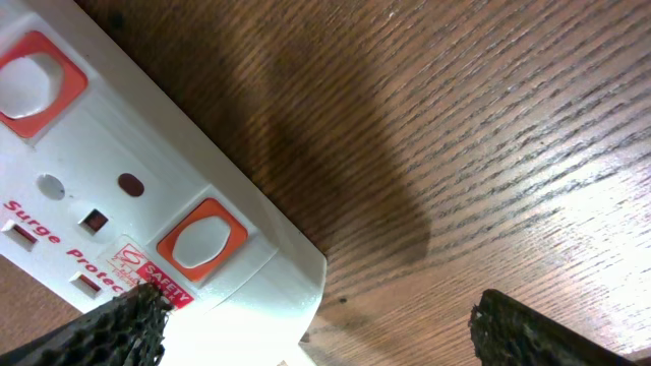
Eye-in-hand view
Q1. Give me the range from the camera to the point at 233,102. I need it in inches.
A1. roughly 3.9 in

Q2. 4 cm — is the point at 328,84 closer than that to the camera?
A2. no

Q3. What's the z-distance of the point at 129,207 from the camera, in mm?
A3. roughly 87 mm

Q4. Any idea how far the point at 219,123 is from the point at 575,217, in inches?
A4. roughly 4.6 in

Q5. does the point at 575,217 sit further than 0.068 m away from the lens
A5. yes

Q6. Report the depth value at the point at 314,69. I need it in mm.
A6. roughly 93 mm

